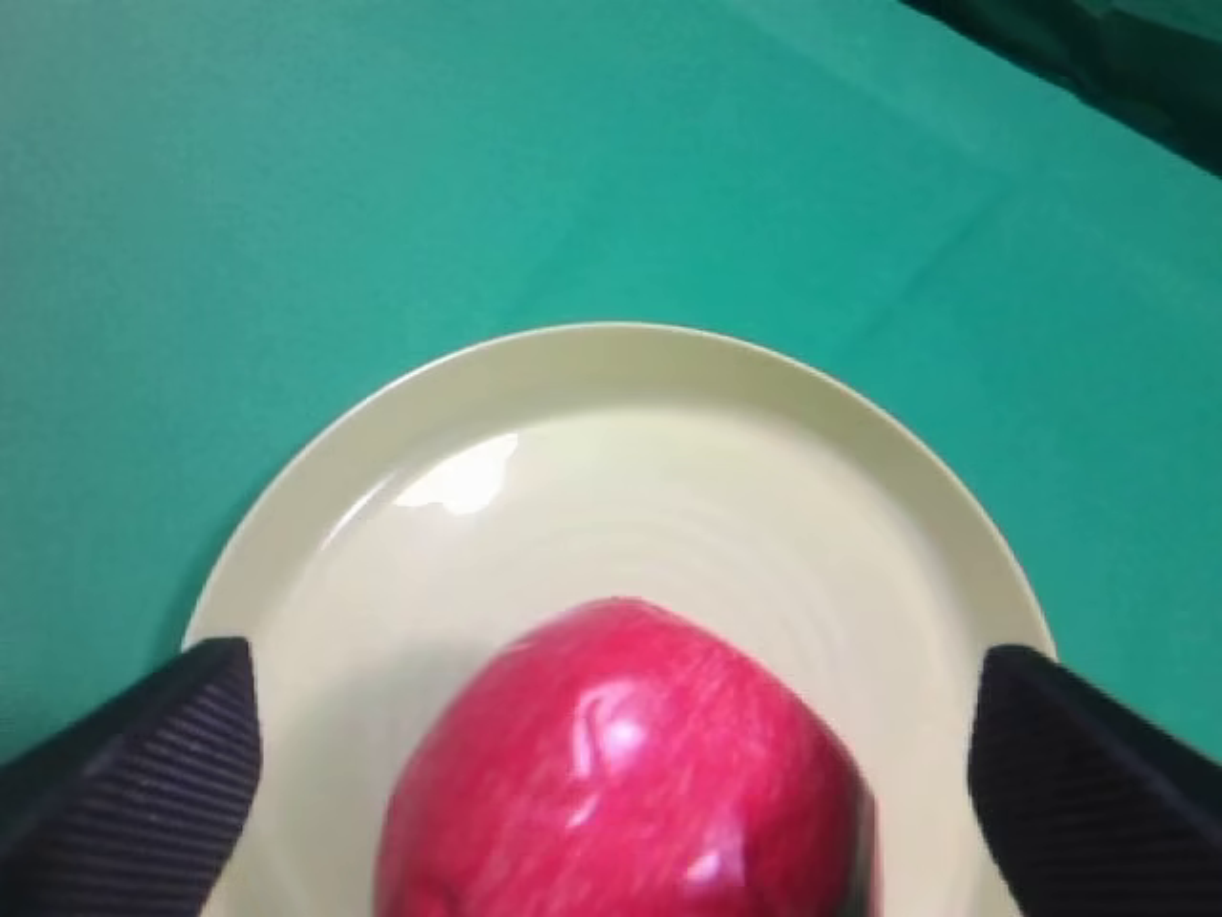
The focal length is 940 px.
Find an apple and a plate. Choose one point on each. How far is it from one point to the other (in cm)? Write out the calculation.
Apple: at (625, 768), depth ≈ 12.3 cm
Plate: at (548, 469), depth ≈ 24.2 cm
Offset in the image plane ≈ 4.0 cm
Depth offset = 24.2 - 12.3 = 11.9 cm
Straight-line distance = √(offset in the image plane² + depth offset²) = √(4.0² + 11.9²) = 12.6 cm
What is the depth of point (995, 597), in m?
0.22
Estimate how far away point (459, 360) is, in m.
0.24
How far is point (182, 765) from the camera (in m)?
0.10
